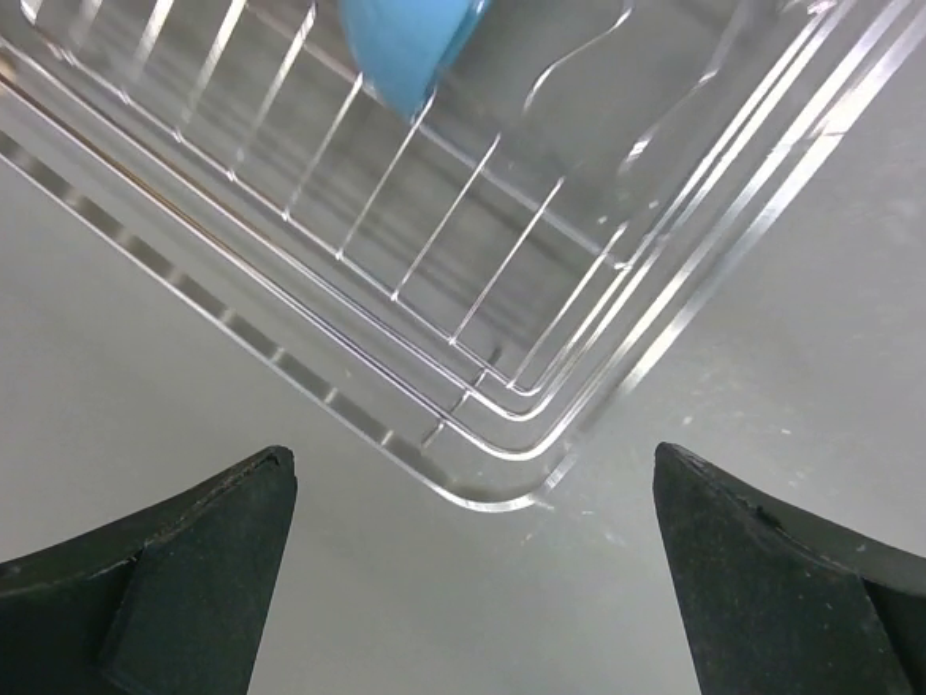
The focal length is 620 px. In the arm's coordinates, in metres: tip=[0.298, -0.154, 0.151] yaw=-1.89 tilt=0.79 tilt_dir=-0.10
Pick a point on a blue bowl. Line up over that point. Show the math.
Blue bowl: pixel (404, 43)
Spot straight below the gripper: (538, 391)
Gap right in the image ≈ -0.032 m
Gap up in the image ≈ 0.118 m
Image right, in the arm's axes = (cos(yaw), sin(yaw)) = (cos(-1.89), sin(-1.89)) = (-0.314, -0.949)
Image up, in the arm's axes = (-sin(yaw), cos(yaw)) = (0.949, -0.314)
Move = gap right * image right + gap up * image up = -0.032 * (-0.314, -0.949) + 0.118 * (0.949, -0.314) = (0.122, -0.007) m
New position = tip + move = (0.298, -0.154) + (0.122, -0.007) = (0.420, -0.161) m
Distance to move = sqrt(0.122^2 + (-0.007)^2) = 0.122 m
Lined up already (within 0.02 m)? 0.122 >= 0.02, so no
